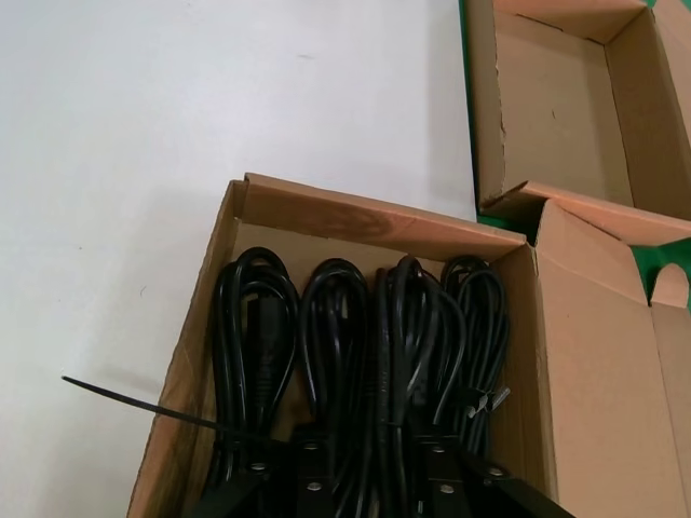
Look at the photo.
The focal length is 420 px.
**how far away is pixel (378, 250) from the camera in this shot
(Unit: inches) Use a full sentence.**
Pixel (378, 250) appears at a camera distance of 11.3in.

**Find the depth of pixel (610, 336). (Unit: inches) Use a full sentence.**
The camera's distance to pixel (610, 336) comes out to 12.5in.

**Determine the additional camera distance of pixel (618, 25) over pixel (137, 114). (Unit: inches) Use a full sentence.**
The difference in camera distance, pixel (618, 25) minus pixel (137, 114), is 6.4in.

**Tell me: pixel (369, 303) or pixel (369, 175), which is nearer the camera? Use a full sentence.**
Out of pixel (369, 303) and pixel (369, 175), closest to the camera is pixel (369, 303).

**Tell me the distance from the viewpoint to pixel (322, 54). (Unit: inches) Use a full sentence.**
Pixel (322, 54) has a depth from the camera of 13.1in.

**What's the straight distance from pixel (618, 25) over to pixel (378, 250)? (Unit: inches) Use a full sentence.**
The straight-line distance between pixel (618, 25) and pixel (378, 250) is 15.0in.

**What is the direct line distance between pixel (137, 114) and pixel (322, 54)? (Unit: inches) Use a full sentence.**
The distance separating pixel (137, 114) and pixel (322, 54) is roughly 5.8in.

